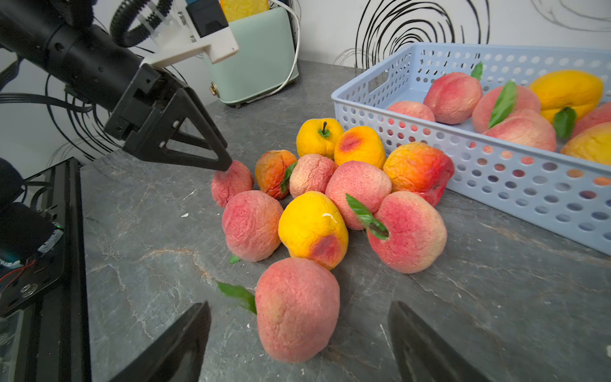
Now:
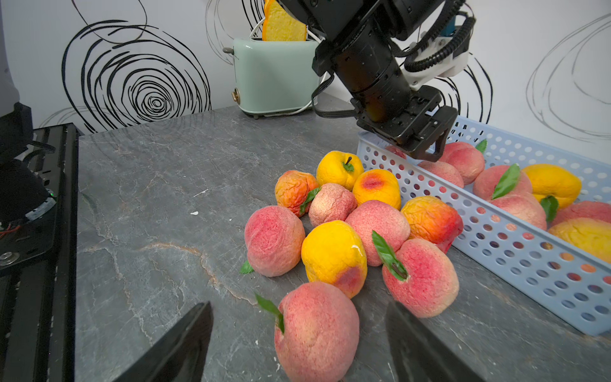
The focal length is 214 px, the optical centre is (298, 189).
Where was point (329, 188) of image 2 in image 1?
[304, 160]
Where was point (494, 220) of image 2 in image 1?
[487, 151]
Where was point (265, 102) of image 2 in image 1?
[244, 87]
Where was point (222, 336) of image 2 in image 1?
[216, 325]
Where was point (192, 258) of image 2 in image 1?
[184, 258]
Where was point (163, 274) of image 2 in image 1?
[160, 278]
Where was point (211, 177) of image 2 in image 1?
[199, 177]
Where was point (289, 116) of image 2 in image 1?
[271, 96]
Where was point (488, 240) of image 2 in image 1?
[485, 176]
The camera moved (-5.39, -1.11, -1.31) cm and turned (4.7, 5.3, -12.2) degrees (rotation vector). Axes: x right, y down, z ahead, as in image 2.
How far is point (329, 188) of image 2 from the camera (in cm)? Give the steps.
Same point in image 1: (304, 160)
Lens distortion: small
Without the rotation = (304, 160) rotated by (-4.7, -5.3, 12.2) degrees = (288, 177)
Shift in x = 288 - 329 = -41 px
Pixels from centre = 288 - 298 = -10 px
Depth = (focal length * move right - pixels from centre * move ahead) / shift = (214 * (-5.39) - (-10) * (-1.31)) / (-41) = (-1153.46 - 13.1) / (-41) = -1166.56 / (-41) = 28.5 cm
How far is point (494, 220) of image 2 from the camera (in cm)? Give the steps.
Same point in image 1: (487, 151)
Lens distortion: small
Without the rotation = (487, 151) rotated by (-4.7, -5.3, 12.2) degrees = (455, 206)
Shift in x = 455 - 494 = -39 px
Pixels from centre = 455 - 298 = 157 px
Depth = (focal length * move right - pixels from centre * move ahead) / shift = (214 * (-5.39) - 157 * (-1.31)) / (-39) = (-1153.46 - (-205.67)) / (-39) = -947.79 / (-39) = 24.3 cm
